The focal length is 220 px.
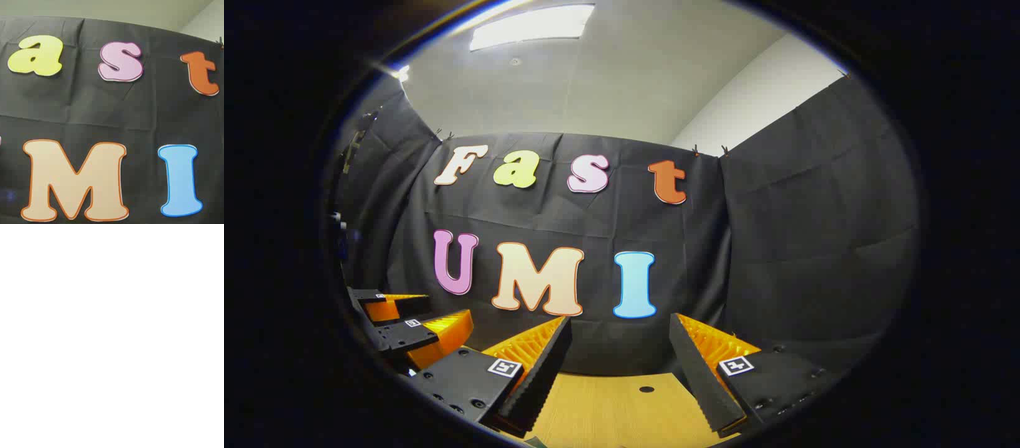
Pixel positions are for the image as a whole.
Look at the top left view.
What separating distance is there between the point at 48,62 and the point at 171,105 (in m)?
0.504

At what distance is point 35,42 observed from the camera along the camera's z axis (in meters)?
0.818

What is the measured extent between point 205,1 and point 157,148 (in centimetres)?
225.8

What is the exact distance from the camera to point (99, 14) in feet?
8.726

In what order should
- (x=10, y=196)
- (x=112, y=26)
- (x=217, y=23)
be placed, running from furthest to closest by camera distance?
(x=217, y=23), (x=112, y=26), (x=10, y=196)

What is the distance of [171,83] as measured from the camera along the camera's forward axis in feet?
2.765

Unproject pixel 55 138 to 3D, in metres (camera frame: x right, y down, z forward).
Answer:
(-0.180, 0.092, 0.657)

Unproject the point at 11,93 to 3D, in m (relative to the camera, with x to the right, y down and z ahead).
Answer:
(-0.354, -0.084, 0.693)

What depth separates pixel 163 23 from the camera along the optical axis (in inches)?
100.06

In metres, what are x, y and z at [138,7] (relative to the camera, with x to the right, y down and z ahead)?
(0.321, -1.522, 2.387)

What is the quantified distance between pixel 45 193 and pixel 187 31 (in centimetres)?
265.4

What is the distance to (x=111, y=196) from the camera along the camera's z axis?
1.970 feet

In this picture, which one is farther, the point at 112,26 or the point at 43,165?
the point at 112,26

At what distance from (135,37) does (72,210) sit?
2.746 feet

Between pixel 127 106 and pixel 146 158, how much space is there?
218 mm

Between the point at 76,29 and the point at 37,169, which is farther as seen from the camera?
the point at 76,29

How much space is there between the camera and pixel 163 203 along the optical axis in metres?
0.618

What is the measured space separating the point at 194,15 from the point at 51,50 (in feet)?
7.210

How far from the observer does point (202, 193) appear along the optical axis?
2.135 feet

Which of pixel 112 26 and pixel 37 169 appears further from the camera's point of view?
pixel 112 26

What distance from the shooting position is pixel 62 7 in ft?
8.347

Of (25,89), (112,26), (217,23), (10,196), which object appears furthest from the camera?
(217,23)

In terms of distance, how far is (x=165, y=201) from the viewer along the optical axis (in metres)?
0.622
